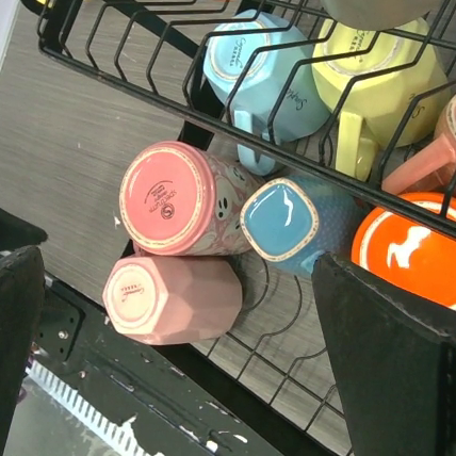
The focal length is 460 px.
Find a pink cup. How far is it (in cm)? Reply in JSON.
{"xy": [186, 190], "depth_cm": 33.2}
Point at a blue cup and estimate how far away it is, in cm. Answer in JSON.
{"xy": [303, 114], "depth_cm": 36.8}
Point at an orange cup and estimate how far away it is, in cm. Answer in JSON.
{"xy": [416, 258], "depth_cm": 27.3}
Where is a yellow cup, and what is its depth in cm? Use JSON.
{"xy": [378, 99], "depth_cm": 28.7}
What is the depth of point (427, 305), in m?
0.099
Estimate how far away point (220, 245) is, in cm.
36.1
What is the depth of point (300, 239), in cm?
29.3
